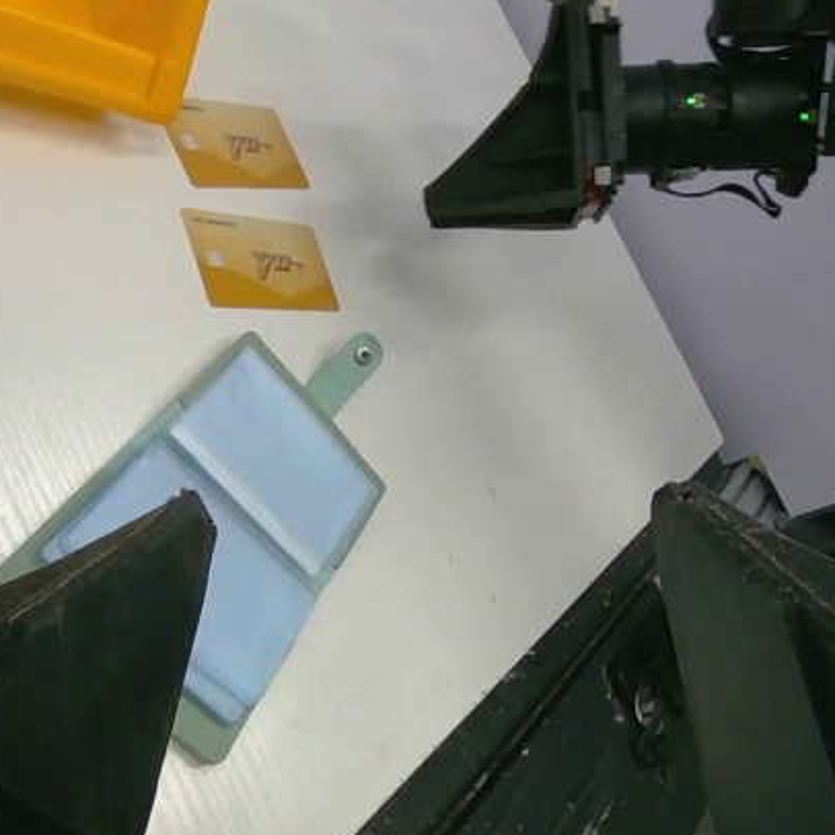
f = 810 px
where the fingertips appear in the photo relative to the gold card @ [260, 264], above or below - Below.
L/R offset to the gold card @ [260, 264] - Left by 4 inches.
